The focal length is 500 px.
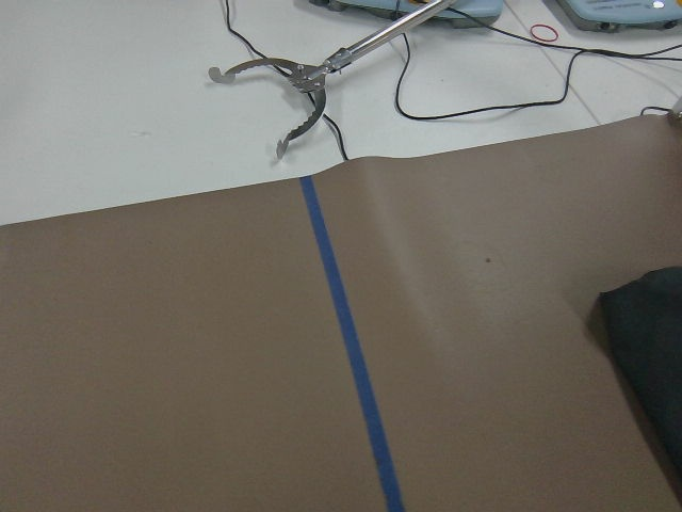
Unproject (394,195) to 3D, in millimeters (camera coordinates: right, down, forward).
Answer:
(44, -53, 413)

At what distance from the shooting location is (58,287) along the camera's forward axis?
352 mm

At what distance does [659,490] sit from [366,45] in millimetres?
561

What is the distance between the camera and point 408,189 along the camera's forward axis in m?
0.418

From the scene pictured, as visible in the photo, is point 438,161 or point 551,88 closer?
point 438,161

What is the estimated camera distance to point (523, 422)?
31.7 cm

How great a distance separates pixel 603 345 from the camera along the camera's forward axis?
1.149 ft

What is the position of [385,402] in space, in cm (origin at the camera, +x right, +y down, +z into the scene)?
(2.8, 9.3, 32.0)

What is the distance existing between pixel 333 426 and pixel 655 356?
22.0cm

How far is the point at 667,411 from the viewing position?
1.028ft

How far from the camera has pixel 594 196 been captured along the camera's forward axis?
16.72 inches

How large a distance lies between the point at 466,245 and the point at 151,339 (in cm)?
24.2

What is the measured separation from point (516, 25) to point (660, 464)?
2.140 ft

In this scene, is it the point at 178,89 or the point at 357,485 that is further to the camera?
the point at 178,89

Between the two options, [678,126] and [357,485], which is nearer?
[357,485]

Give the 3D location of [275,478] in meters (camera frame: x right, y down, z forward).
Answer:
(-0.039, 0.130, 0.293)

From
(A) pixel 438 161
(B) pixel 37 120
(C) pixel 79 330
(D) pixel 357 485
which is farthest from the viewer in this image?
(B) pixel 37 120

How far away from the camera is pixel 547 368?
1.110 ft

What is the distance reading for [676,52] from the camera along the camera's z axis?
0.726 metres

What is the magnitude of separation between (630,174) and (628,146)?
0.117 ft

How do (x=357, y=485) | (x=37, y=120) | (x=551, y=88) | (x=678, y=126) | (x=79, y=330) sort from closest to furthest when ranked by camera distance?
(x=357, y=485) < (x=79, y=330) < (x=678, y=126) < (x=37, y=120) < (x=551, y=88)

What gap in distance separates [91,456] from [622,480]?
0.322 metres

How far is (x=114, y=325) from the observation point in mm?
339
